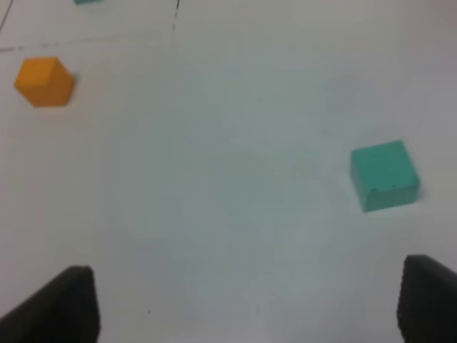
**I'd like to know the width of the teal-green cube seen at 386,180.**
1.8 inches

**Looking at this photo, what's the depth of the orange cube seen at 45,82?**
18.0 inches

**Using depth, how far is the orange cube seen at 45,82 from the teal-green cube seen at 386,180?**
13.8 inches

